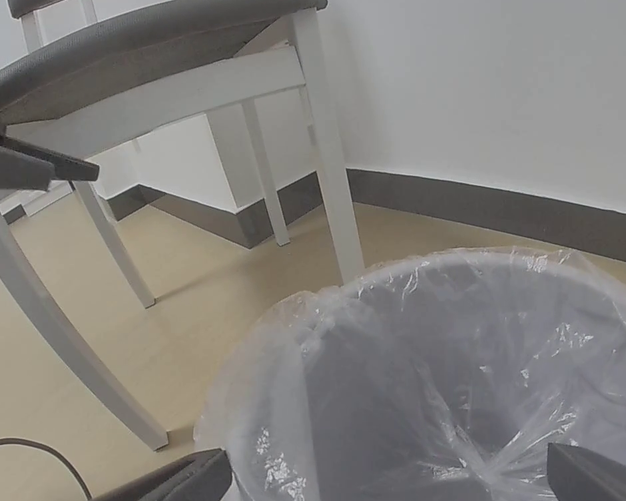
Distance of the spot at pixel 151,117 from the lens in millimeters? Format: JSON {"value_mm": 289}
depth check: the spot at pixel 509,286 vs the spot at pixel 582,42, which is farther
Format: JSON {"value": "spot at pixel 582,42"}
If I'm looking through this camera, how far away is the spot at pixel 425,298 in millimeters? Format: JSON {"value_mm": 212}
